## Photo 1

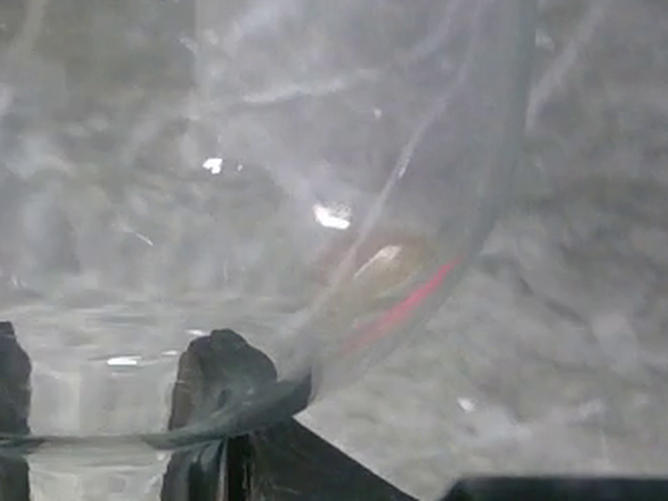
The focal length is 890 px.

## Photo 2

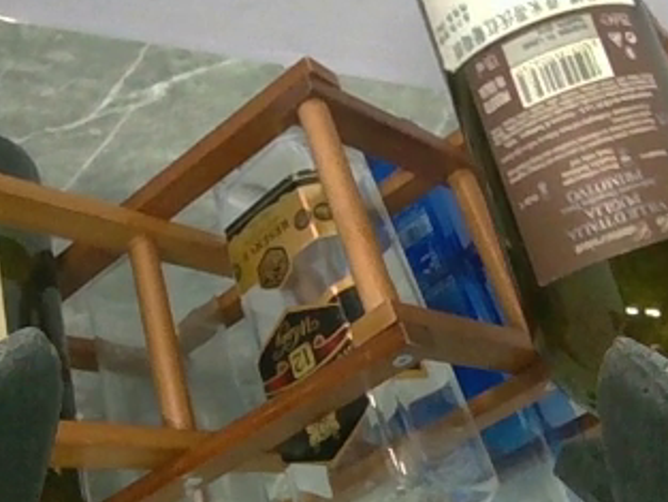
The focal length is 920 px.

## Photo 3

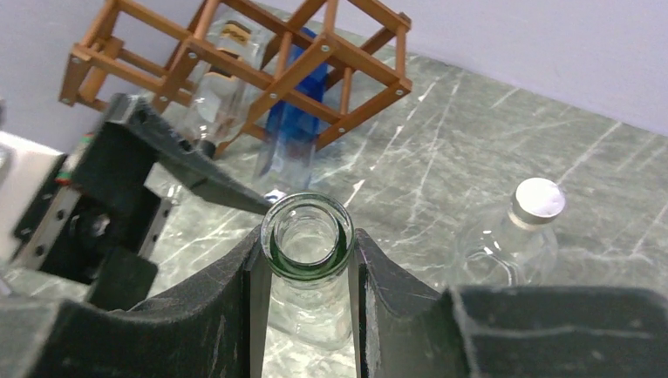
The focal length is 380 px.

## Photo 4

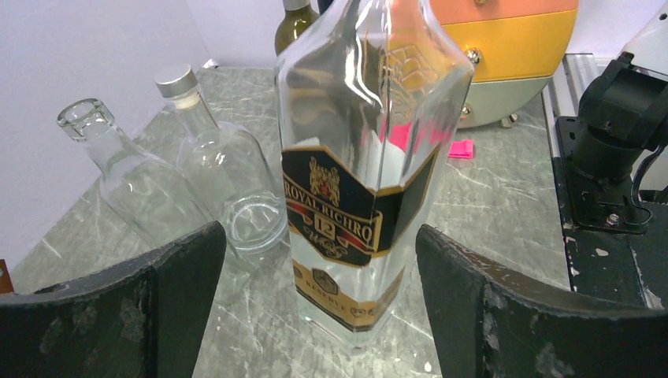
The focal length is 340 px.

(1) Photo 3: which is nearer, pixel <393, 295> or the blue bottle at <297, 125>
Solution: Pixel <393, 295>.
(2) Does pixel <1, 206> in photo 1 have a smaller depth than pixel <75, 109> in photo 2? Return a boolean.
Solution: True
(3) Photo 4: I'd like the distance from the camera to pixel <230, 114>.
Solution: Around 64.8 centimeters.
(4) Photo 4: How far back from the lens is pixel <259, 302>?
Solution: Around 39.2 centimeters.
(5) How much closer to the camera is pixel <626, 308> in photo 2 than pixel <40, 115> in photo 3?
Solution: 38.5 centimeters.
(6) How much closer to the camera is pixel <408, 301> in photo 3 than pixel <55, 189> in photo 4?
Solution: 45.0 centimeters.
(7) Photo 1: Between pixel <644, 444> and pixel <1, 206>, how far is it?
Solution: Around 31.1 centimeters.
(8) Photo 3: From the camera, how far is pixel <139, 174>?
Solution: Around 23.5 centimeters.
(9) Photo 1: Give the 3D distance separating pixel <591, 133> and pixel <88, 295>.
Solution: Around 30.0 centimeters.
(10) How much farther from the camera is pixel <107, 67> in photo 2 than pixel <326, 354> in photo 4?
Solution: 33.0 centimeters.
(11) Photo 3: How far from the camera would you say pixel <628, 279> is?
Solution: Around 45.2 centimeters.
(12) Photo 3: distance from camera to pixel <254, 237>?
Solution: Around 12.7 centimeters.
